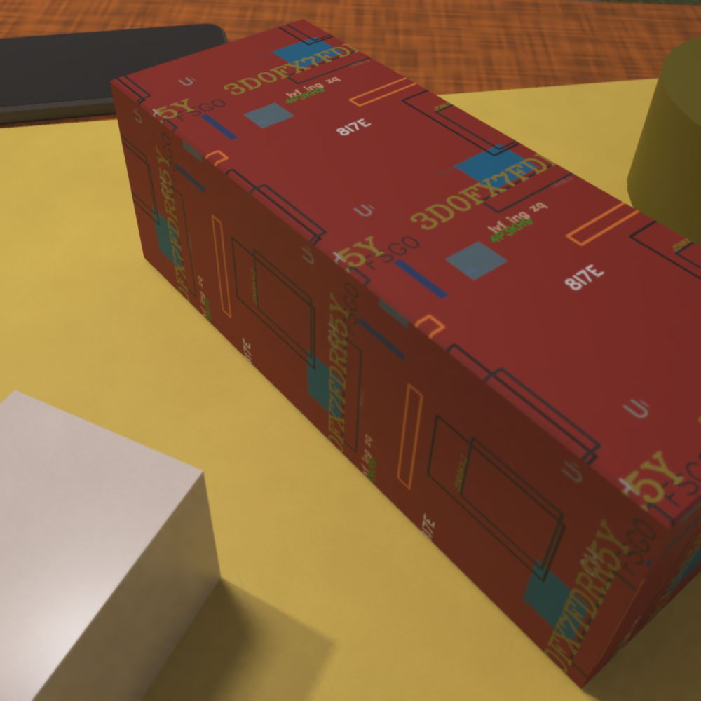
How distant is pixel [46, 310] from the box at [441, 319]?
approx. 0.158 metres
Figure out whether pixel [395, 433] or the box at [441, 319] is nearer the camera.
the box at [441, 319]
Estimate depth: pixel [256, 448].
approx. 0.240 metres
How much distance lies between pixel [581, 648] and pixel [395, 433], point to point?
approx. 0.065 metres
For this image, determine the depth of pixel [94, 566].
approx. 0.162 metres
